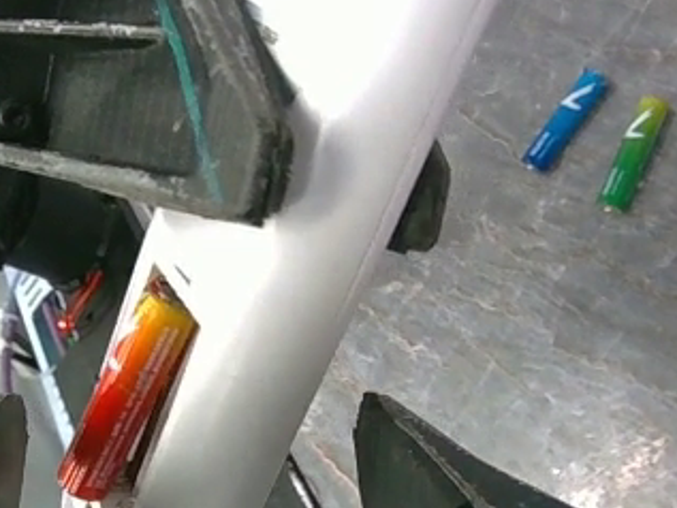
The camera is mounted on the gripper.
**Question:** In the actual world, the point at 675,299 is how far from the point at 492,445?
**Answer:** It comes to 8.3 centimetres.

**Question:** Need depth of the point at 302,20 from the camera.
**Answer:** Its depth is about 11.1 centimetres.

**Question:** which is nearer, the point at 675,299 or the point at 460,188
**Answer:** The closer one is the point at 675,299.

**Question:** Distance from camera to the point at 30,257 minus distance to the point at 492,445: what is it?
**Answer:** Just about 13.4 centimetres.

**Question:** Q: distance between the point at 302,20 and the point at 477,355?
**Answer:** approx 25.1 centimetres

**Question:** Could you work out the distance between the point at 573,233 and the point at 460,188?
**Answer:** Roughly 5.6 centimetres.

